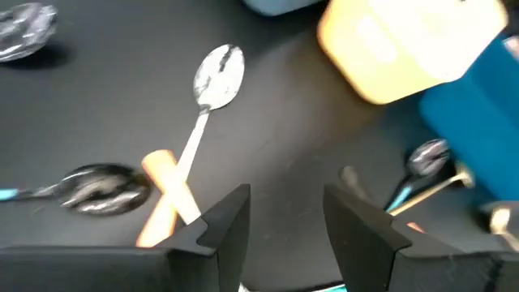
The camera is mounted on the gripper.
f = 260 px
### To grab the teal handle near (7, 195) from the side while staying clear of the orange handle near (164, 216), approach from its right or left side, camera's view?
left

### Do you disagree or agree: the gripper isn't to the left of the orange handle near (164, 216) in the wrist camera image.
agree

